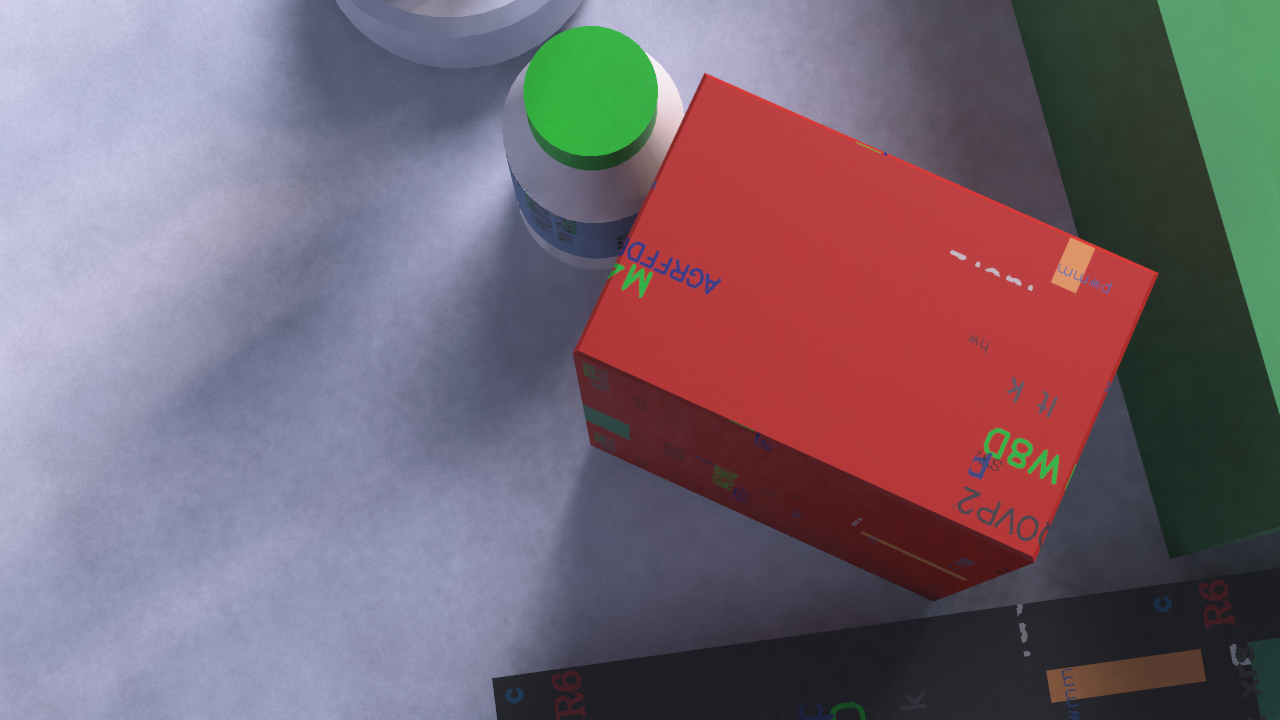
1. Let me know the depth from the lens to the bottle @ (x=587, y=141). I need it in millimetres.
about 486 mm
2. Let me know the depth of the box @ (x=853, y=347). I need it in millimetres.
about 423 mm
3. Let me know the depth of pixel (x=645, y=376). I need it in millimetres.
about 422 mm
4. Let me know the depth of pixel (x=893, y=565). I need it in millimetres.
about 524 mm
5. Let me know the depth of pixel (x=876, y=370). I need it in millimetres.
about 422 mm
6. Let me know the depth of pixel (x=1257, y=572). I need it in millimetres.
about 541 mm
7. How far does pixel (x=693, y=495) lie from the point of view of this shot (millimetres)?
about 567 mm
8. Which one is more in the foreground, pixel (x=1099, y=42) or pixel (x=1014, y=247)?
pixel (x=1014, y=247)
